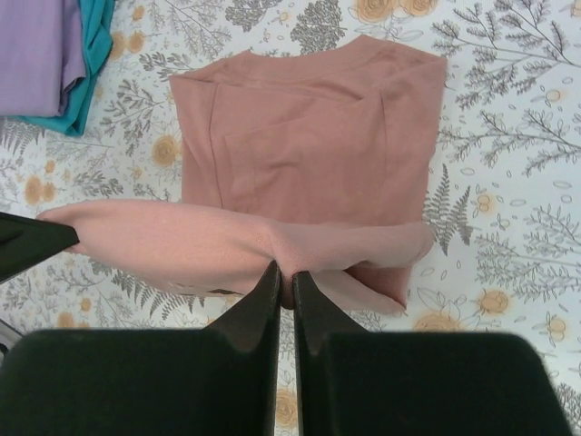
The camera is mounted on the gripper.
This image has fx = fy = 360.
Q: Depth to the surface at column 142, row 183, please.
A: roughly 45.8 centimeters
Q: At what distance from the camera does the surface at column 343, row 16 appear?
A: roughly 34.8 centimeters
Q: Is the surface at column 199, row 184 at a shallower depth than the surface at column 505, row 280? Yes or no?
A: no
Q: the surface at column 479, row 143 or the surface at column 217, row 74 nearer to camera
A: the surface at column 479, row 143
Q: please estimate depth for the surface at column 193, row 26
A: roughly 42.8 centimeters
